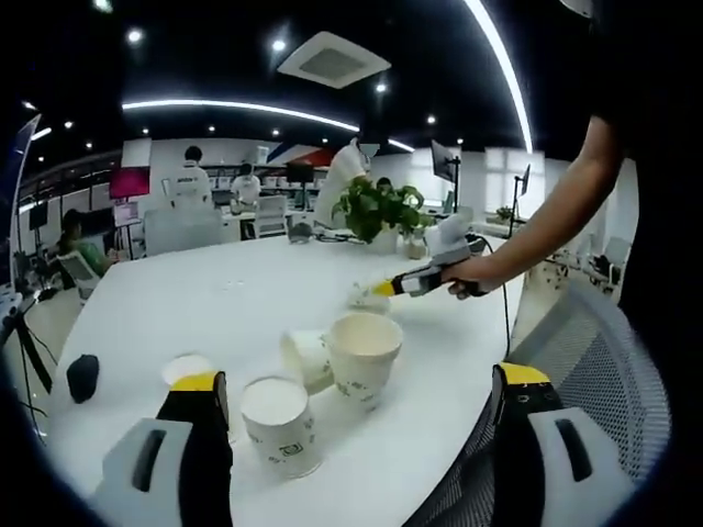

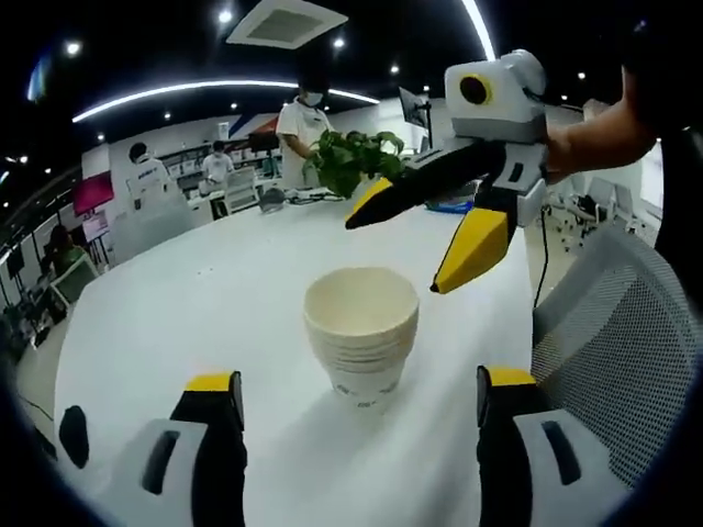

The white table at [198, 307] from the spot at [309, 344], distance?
23.3 cm
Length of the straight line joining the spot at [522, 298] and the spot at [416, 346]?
20.0 cm
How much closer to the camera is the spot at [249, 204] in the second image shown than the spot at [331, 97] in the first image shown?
58.2 cm
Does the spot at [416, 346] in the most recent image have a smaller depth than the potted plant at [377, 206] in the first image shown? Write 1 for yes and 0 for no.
1
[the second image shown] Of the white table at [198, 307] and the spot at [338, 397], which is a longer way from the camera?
the white table at [198, 307]
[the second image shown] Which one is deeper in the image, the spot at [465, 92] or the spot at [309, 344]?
the spot at [309, 344]
